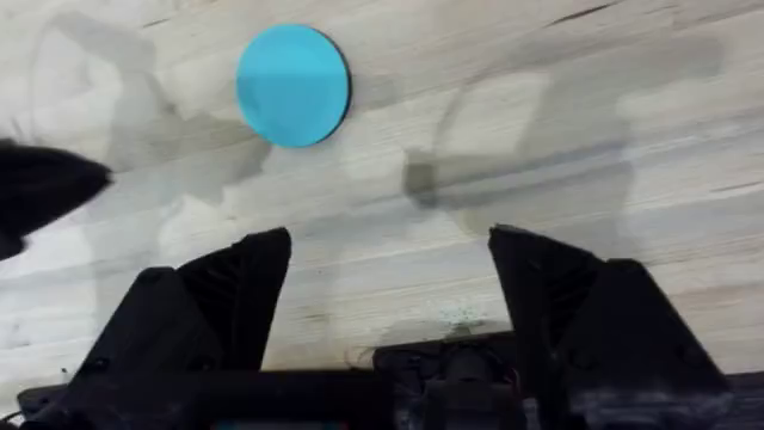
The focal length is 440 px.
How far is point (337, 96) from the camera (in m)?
0.41
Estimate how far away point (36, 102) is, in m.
0.49
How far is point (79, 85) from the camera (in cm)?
47.4
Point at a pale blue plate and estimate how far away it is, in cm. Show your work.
Pixel: (293, 77)
Edges: (293, 25), (293, 146)
Size in pixels = 146 − 25 = 121 px
Physical size ≈ 11.2 cm
Depth = focal length × physical size / size in pixels = 440 × 11.2 / 121 = 40.7 cm
